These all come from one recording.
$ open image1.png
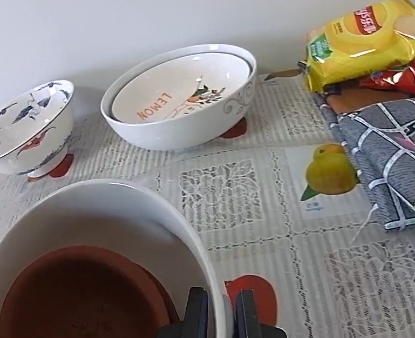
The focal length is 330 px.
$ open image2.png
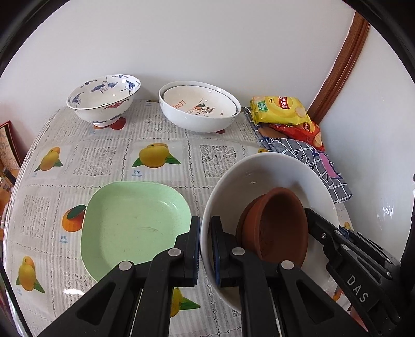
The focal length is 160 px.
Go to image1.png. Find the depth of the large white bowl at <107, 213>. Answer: 0.135 meters.
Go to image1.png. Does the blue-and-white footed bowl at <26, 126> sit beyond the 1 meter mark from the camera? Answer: No.
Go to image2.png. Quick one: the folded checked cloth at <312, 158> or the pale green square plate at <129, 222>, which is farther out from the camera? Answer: The folded checked cloth.
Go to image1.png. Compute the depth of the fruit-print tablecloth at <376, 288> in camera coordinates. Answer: 0.222 meters.
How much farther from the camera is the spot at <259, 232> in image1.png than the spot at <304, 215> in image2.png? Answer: 0.171 meters.
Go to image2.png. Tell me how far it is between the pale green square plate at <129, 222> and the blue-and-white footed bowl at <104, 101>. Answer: 0.333 meters.
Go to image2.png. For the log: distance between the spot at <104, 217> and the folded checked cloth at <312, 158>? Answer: 0.476 meters.
